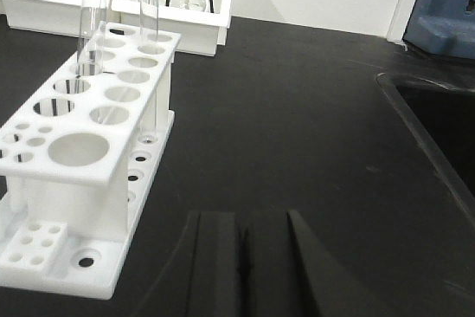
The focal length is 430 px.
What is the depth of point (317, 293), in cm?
7.6
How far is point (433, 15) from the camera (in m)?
0.79
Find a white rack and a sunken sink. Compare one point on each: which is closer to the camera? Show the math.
White rack: pixel (78, 168), depth ≈ 22.3 cm
Sunken sink: pixel (466, 141), depth ≈ 66.5 cm
Compare the depths: 22.3 < 66.5
Answer: white rack
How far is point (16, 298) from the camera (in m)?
0.26
